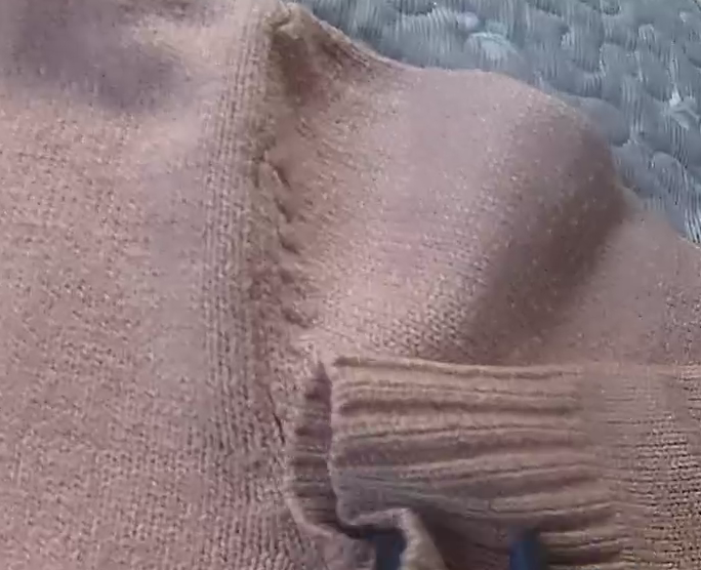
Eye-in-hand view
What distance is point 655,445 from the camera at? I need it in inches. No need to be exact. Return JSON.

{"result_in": 6}

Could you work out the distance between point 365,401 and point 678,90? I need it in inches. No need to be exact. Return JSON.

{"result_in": 8}

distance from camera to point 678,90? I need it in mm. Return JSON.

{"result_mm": 228}

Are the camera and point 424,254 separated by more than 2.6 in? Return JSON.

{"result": true}

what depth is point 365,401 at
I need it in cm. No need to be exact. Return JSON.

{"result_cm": 11}

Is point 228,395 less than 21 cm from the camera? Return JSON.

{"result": true}

